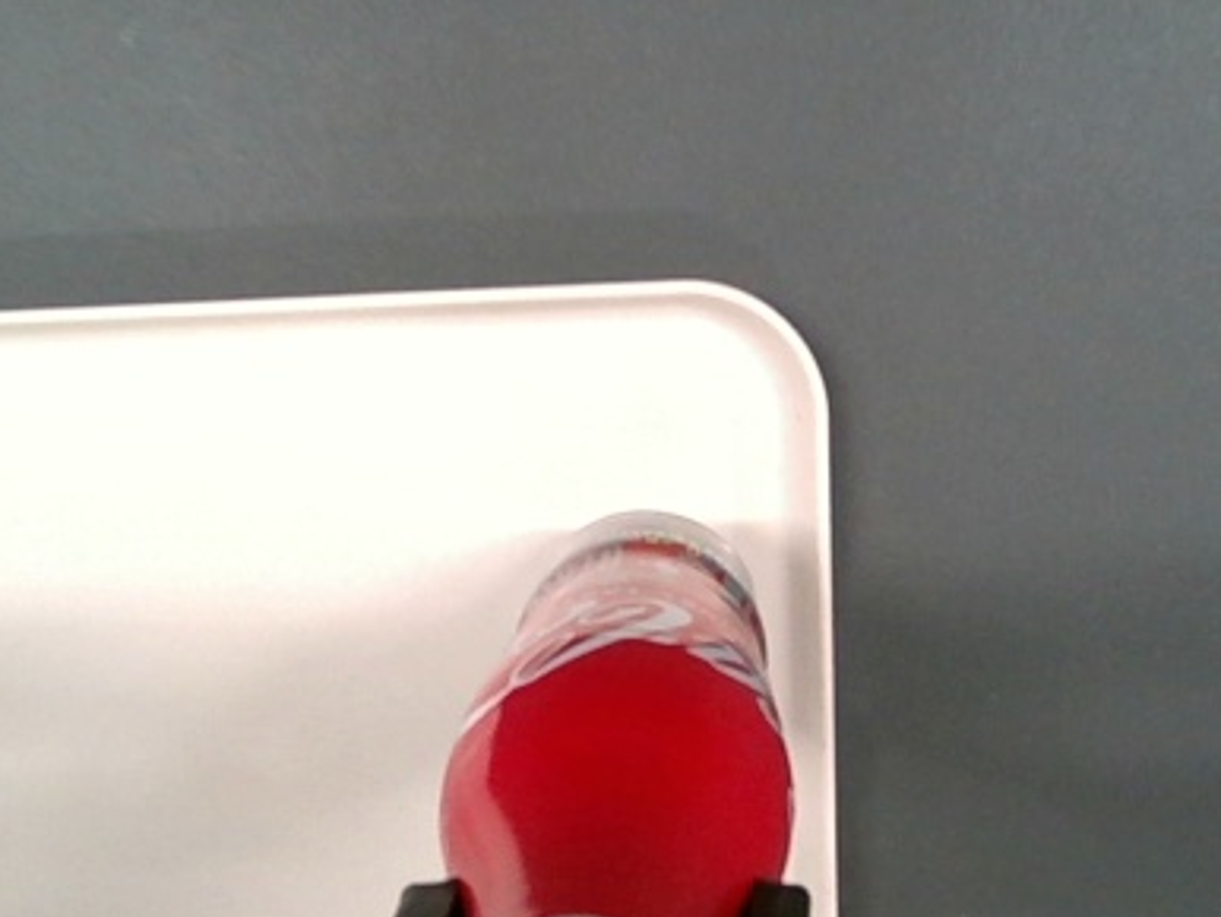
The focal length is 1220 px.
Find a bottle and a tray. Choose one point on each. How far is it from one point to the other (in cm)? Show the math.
Bottle: pixel (621, 769), depth: about 15.2 cm
Tray: pixel (71, 633), depth: about 32.7 cm
Difference in the image plane: about 15.5 cm
Depth difference = 32.7 - 15.2 = 17.5 cm
Distance = sqrt(difference in the image plane^2 + depth difference^2) = sqrt(15.5^2 + 17.5^2) = 23.4 cm
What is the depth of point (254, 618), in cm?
32.6
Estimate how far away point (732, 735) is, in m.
0.165
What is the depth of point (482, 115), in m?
0.305
